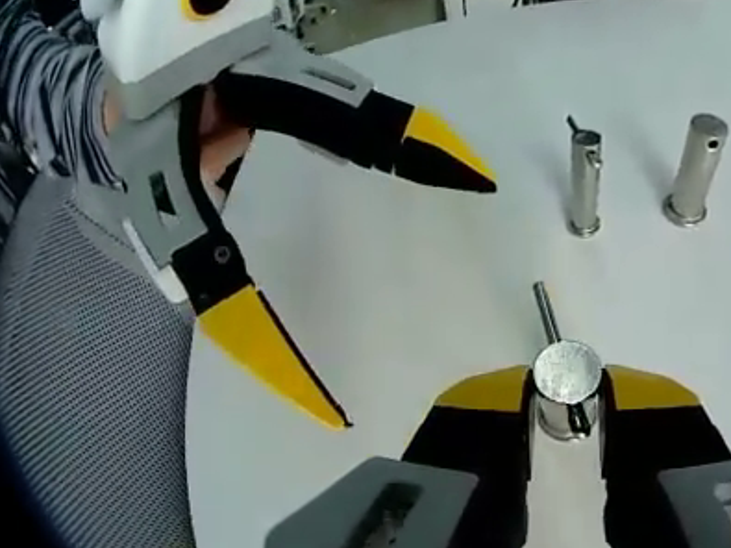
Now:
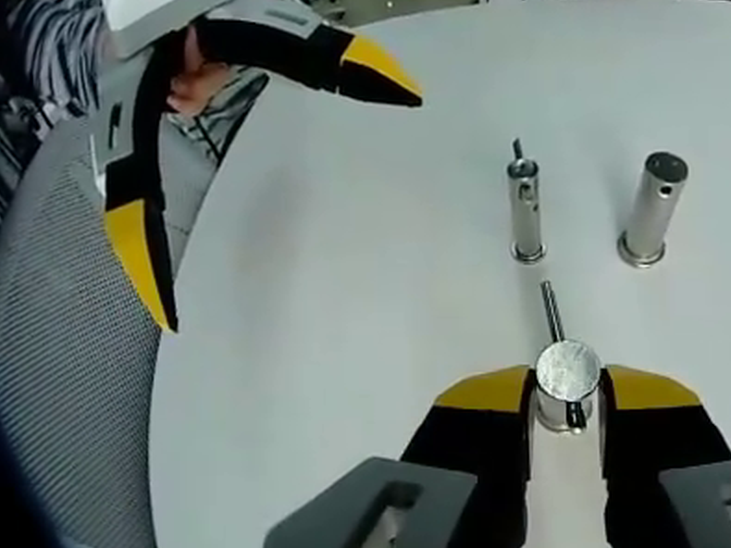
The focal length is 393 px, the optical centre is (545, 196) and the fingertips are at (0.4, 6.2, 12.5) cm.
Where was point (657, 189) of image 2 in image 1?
[704, 145]
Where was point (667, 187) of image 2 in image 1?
[714, 142]
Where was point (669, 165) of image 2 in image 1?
[711, 124]
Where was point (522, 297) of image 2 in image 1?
[580, 271]
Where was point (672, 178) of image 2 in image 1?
[716, 134]
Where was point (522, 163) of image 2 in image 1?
[584, 134]
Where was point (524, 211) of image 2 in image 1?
[589, 179]
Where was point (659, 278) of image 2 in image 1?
[705, 235]
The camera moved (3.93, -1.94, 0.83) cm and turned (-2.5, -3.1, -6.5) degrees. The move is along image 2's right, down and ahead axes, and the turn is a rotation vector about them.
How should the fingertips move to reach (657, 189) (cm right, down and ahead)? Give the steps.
In image 1: (704, 145)
Lens distortion: too large to triangulate
Depth by eye ≈ 16.4 cm
Right of the camera = (x - centre x) × depth / focal length = (657 - 545) × 16.4 / 393 = 4.7 cm
Down from the camera = (y - centre y) × depth / focal length = (189 - 196) × 16.4 / 393 = -0.3 cm
Offset = (right, down, depth) - fingertips = (4.7, -0.3, 16.4) - (0.4, 6.2, 12.5) = (4.3, -6.5, 3.9) cm
Would the fingertips close on that exact spot? no
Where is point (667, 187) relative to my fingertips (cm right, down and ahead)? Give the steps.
In image 1: (714, 142)
Lens distortion: too large to triangulate
Depth by eye ≈ 16.3 cm
Right of the camera ≈ 5.2 cm
Down from the camera ≈ -0.3 cm
Offset = (right, down, depth) - fingertips = (5.2, -0.3, 16.3) - (0.4, 6.2, 12.5) = (4.8, -6.5, 3.8) cm
Would the fingertips close on that exact spot? no
